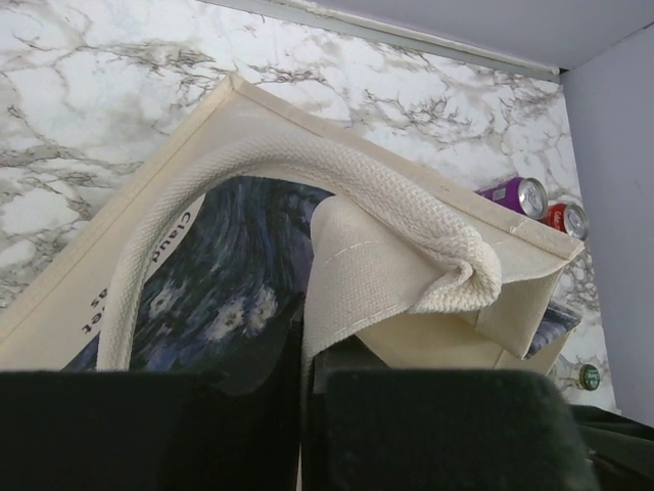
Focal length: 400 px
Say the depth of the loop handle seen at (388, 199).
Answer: 110 mm
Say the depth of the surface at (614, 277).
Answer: 731 mm
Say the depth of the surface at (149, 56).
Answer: 424 mm
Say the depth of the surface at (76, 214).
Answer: 375 mm
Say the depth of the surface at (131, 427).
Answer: 30 mm
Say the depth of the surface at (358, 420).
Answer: 31 mm
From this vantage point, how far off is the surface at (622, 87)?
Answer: 716 mm
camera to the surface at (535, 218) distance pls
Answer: 504 mm
